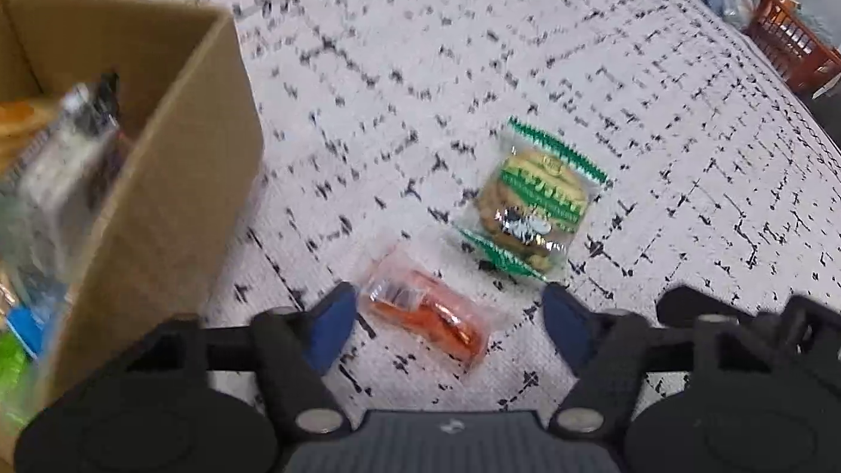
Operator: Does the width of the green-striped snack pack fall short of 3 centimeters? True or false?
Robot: false
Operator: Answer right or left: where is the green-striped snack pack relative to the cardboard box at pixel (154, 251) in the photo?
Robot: right
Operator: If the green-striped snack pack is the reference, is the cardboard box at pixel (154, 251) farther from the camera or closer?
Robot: closer
